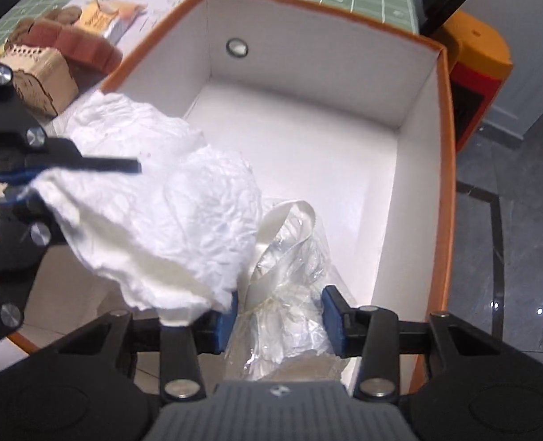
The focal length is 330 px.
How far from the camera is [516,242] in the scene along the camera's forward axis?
1.132m

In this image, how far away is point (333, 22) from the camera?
0.241 m

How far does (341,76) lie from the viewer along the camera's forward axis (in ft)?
0.955

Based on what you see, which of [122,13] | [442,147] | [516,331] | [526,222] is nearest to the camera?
[442,147]

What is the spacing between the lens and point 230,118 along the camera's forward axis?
0.319 meters

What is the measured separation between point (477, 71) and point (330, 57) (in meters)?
0.791

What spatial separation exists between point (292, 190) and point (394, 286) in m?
0.123

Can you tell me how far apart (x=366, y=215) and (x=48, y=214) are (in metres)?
0.245

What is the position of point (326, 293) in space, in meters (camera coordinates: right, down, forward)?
(0.021, 0.028, 0.122)

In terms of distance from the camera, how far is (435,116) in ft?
0.703

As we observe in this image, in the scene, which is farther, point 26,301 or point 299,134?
point 299,134

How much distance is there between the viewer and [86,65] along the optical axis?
0.920ft

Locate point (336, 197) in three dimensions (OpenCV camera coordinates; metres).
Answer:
(0.057, -0.020, 0.289)

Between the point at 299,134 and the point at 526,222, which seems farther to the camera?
the point at 526,222

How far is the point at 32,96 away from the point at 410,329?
395mm

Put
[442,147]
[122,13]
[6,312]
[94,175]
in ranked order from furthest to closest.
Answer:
[122,13] → [442,147] → [94,175] → [6,312]

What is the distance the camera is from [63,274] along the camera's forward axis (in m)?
0.188

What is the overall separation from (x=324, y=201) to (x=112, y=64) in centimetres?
27.7

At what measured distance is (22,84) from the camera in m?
0.263

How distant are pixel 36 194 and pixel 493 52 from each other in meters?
1.087

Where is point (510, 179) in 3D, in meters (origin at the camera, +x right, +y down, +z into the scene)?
(1.117, -0.185, 1.258)

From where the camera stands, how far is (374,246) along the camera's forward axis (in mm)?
271

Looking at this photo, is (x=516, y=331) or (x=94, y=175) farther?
(x=516, y=331)
